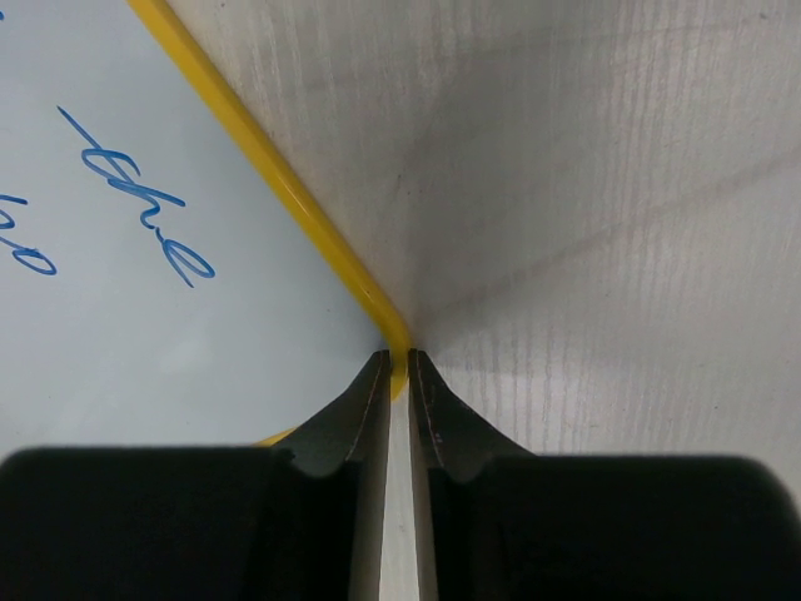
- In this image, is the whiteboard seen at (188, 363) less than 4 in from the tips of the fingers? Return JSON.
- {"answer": true}
